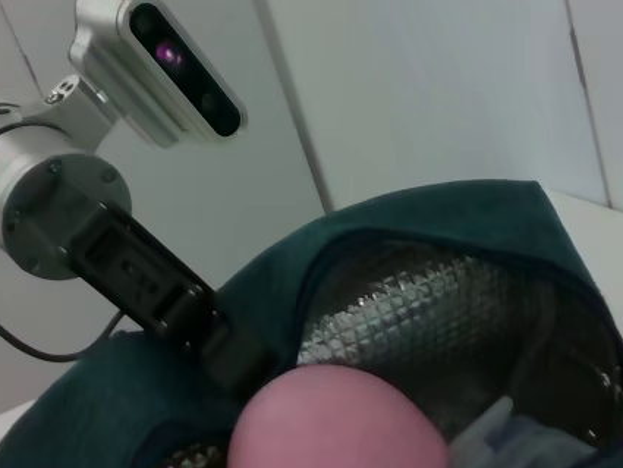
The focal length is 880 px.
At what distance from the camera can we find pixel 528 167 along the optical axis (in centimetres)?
81.7

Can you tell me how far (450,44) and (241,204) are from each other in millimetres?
713

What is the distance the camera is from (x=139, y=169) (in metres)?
1.45

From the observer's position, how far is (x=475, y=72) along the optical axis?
0.83 meters

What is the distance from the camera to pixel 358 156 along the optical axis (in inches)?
49.12

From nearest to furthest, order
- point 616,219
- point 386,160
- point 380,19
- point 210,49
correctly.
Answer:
1. point 616,219
2. point 380,19
3. point 386,160
4. point 210,49

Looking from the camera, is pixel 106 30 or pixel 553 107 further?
pixel 553 107

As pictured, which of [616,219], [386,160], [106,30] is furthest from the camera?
[386,160]

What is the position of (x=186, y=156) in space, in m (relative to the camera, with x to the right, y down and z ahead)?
(-0.204, -0.127, 1.455)

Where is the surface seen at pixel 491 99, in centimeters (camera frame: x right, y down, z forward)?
(16.6, -12.4, 82.4)

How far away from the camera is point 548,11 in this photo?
0.69 metres

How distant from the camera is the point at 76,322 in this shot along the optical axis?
154.1 centimetres

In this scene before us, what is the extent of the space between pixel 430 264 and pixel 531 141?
53.7 cm

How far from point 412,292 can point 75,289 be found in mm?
1309

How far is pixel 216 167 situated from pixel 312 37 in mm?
343

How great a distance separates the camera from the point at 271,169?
149.0 cm

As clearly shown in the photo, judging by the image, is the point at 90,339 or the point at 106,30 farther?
the point at 90,339

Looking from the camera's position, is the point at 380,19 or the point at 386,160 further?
the point at 386,160

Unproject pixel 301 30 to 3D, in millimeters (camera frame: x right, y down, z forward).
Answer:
(-14, -283, 1240)

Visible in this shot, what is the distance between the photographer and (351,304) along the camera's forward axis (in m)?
0.29

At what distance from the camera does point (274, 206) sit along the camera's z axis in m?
1.51

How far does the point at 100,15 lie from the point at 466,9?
464 mm

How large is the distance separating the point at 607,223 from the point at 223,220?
88.1 centimetres
